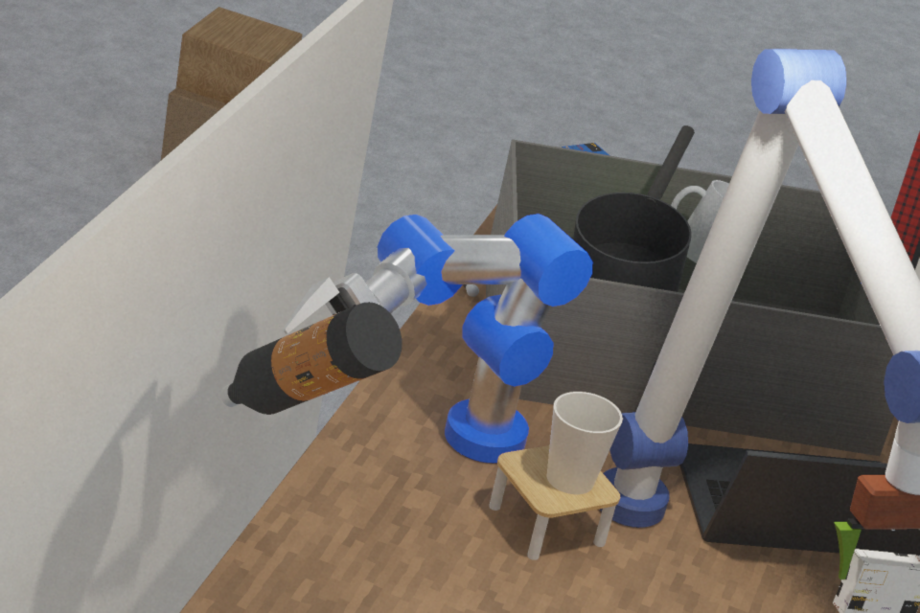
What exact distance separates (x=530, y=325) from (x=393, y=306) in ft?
0.632

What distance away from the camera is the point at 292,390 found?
8.582ft

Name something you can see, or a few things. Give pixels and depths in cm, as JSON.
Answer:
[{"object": "cup", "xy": [580, 440], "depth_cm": 266.9}, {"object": "pot", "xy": [638, 231], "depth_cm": 311.0}]

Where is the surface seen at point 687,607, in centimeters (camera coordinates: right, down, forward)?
(29.8, 39.4, 270.2)

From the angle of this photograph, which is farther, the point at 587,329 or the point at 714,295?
the point at 587,329

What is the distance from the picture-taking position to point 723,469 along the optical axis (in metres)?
2.965

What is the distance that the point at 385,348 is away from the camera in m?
2.549

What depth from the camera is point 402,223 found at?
9.324 ft

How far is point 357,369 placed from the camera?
253.0 cm

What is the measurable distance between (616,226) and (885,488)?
3.192ft

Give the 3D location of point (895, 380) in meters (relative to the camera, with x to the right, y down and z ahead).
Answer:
(0.461, 0.079, 2.187)

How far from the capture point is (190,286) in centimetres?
295.6

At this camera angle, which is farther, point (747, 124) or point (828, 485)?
point (747, 124)

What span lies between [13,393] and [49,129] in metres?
2.956

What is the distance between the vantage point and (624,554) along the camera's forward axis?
2775 mm

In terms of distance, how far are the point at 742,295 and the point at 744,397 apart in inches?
15.80

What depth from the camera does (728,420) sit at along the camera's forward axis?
3061 mm
